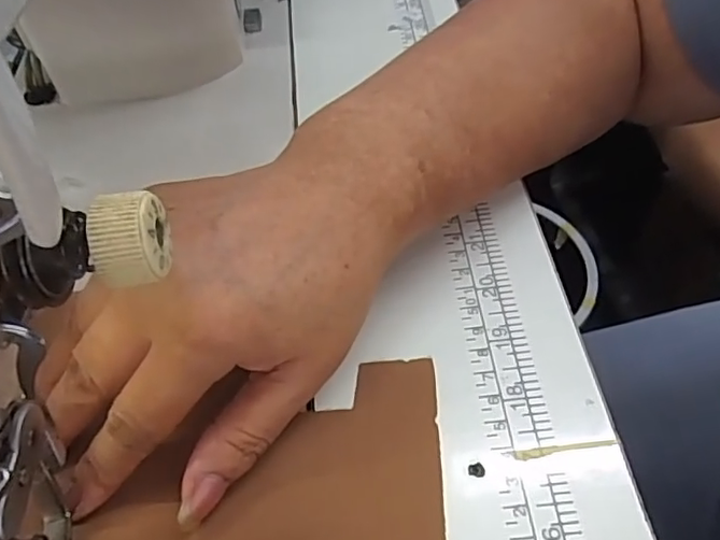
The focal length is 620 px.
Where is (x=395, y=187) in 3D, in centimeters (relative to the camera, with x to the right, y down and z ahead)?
(1.3, -3.1, 22.8)

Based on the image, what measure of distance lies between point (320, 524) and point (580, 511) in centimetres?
8.6

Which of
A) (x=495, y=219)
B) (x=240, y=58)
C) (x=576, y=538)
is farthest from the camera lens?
(x=240, y=58)

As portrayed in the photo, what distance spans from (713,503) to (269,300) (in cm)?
33.1

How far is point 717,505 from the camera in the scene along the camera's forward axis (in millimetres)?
381

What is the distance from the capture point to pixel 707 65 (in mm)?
279

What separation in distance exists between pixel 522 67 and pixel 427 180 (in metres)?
0.079

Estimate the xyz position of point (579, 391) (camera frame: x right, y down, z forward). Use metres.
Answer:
(0.080, 0.044, 0.229)

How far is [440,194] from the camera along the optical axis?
24.1cm

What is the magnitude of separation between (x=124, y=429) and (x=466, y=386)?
0.122m

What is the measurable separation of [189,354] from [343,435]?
69mm

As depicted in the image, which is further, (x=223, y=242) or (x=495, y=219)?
(x=495, y=219)

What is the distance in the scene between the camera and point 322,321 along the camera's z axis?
208 millimetres

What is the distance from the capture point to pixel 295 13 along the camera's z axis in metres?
0.405

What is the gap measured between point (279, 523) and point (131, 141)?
0.221m

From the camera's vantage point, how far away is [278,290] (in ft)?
0.657

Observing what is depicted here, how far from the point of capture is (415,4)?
0.395m

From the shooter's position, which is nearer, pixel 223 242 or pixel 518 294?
pixel 223 242

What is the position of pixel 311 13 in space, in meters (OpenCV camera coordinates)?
(-0.032, -0.169, 0.402)

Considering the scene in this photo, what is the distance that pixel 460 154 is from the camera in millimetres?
243

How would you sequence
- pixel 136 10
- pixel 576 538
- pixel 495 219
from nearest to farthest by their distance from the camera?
pixel 576 538
pixel 495 219
pixel 136 10

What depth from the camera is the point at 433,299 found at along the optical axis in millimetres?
260

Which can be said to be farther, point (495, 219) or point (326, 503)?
point (495, 219)
